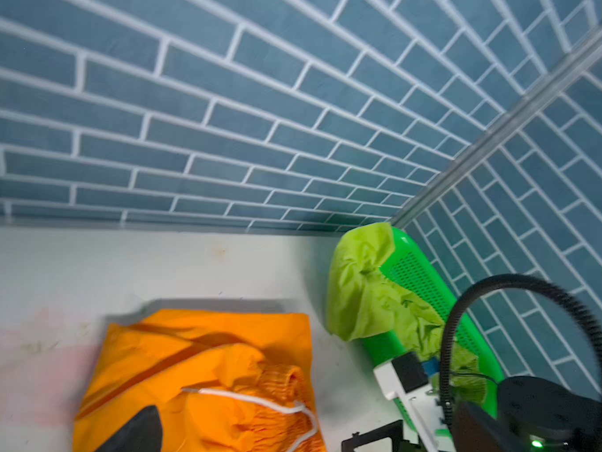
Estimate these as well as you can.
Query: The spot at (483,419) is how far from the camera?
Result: ~0.077m.
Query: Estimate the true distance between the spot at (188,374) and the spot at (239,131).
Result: ~0.288m.
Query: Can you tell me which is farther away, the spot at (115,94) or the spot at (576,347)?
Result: The spot at (576,347).
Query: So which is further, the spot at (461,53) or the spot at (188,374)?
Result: The spot at (461,53).
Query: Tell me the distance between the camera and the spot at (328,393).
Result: ~0.466m.
